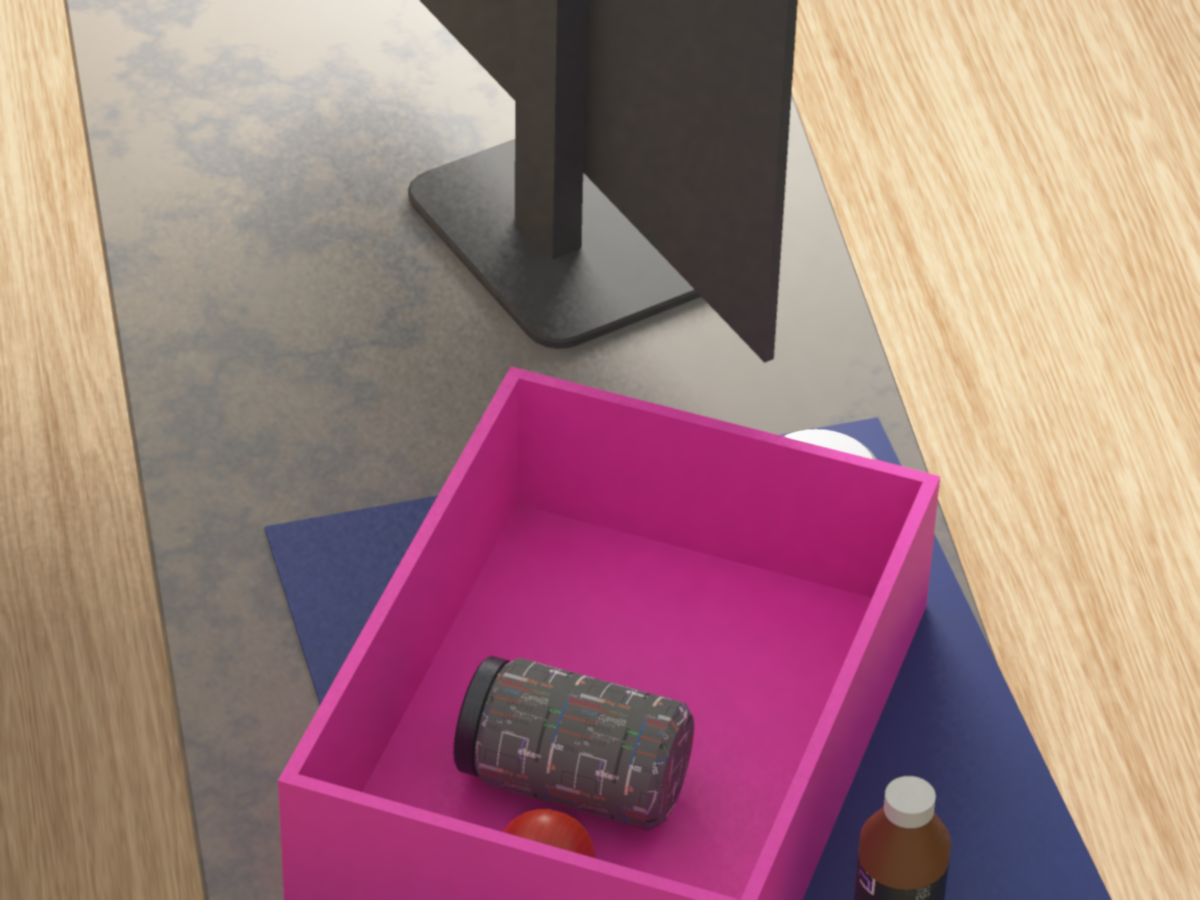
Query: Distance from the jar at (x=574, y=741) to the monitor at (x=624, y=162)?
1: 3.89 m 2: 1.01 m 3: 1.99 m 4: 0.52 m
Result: 4: 0.52 m
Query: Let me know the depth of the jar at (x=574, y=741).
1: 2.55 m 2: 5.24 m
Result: 1: 2.55 m
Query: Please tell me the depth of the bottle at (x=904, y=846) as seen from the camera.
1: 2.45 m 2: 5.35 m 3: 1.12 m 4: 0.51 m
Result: 1: 2.45 m
